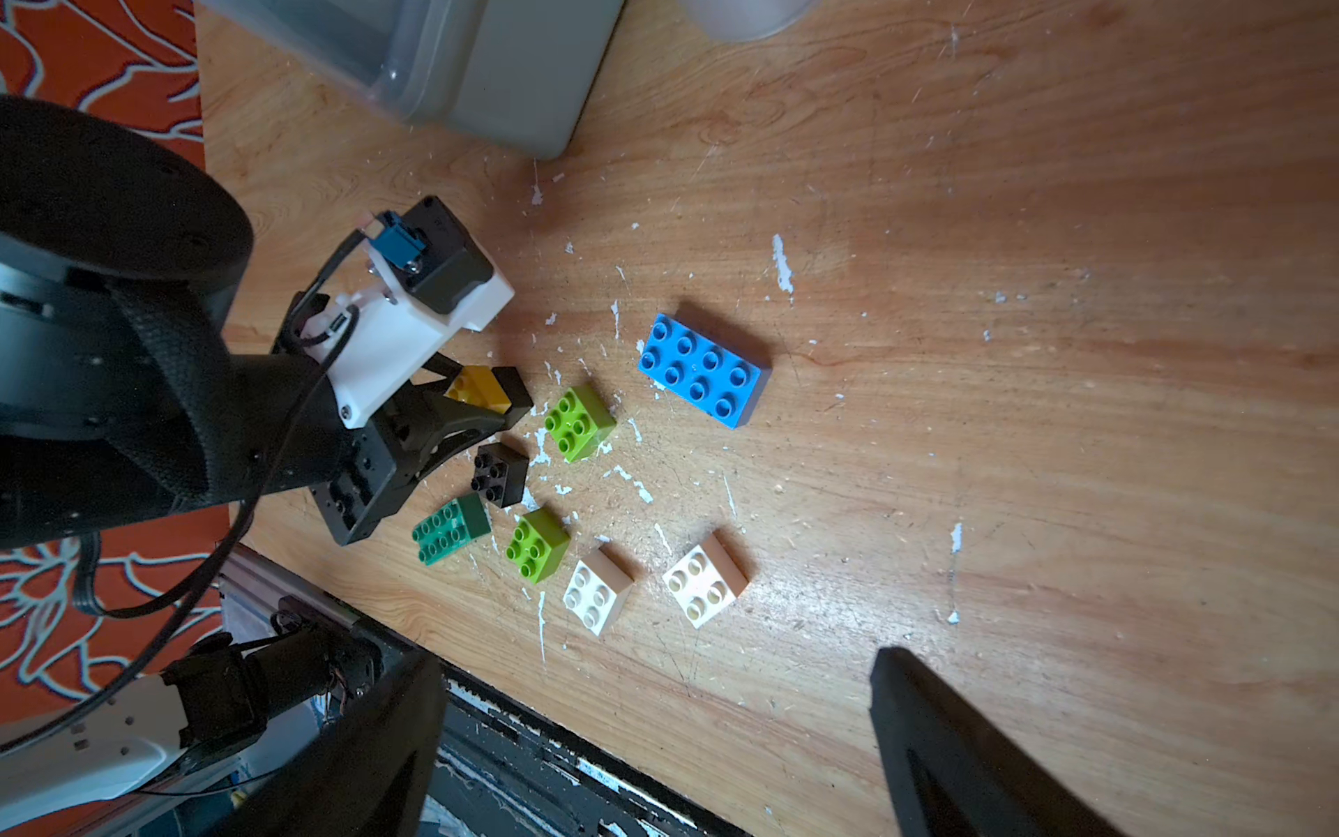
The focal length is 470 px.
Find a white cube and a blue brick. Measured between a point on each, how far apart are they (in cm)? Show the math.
White cube: at (704, 582), depth ≈ 24.8 cm
Blue brick: at (694, 367), depth ≈ 24.0 cm
Difference in the image plane ≈ 10.5 cm
Depth difference = 24.8 - 24.0 = 0.8 cm
Total distance = sqrt(difference in the image plane^2 + depth difference^2) = sqrt(10.5^2 + 0.8^2) = 10.5 cm
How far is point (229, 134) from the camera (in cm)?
54.5
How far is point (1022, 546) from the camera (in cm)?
19.2
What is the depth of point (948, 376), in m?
0.20
